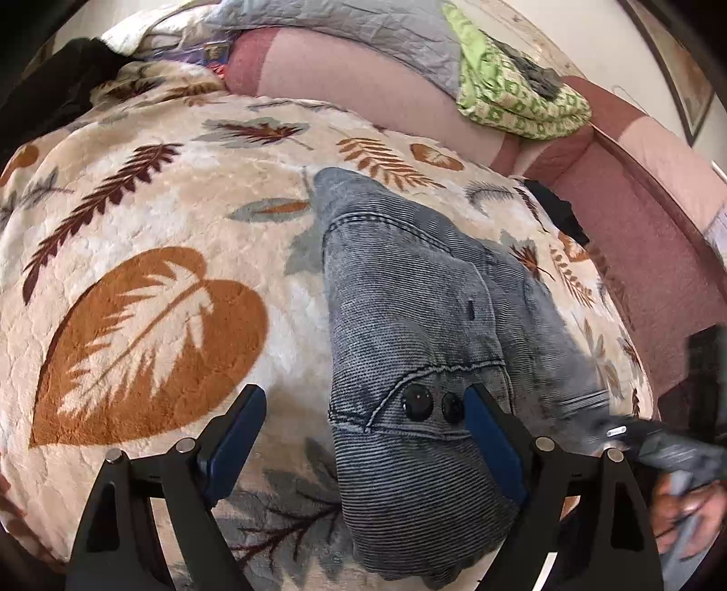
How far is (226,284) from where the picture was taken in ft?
0.469

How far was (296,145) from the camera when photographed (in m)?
0.275

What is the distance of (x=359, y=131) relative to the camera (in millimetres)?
376

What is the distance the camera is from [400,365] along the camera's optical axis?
100 mm

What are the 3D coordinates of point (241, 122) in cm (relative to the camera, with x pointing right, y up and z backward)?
(-15.8, 24.9, -27.8)

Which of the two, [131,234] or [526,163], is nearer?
[131,234]

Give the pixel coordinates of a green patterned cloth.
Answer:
(508,92)

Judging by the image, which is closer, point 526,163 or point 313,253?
point 313,253

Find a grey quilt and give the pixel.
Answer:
(344, 23)

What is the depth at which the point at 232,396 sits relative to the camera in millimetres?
111

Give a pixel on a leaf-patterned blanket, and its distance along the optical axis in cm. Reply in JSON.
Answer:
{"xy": [150, 253], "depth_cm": 13.1}

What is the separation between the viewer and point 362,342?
0.343 feet

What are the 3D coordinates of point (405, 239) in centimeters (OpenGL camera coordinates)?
(2.2, 3.8, -13.9)

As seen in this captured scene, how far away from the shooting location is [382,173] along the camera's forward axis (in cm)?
30.3

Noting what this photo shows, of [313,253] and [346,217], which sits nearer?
[346,217]

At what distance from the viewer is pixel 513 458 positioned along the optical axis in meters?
0.064

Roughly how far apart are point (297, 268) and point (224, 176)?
12.0cm

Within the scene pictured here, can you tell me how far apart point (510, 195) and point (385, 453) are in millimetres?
571

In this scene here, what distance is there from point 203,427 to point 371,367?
76 millimetres

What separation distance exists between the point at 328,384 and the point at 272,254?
91 mm
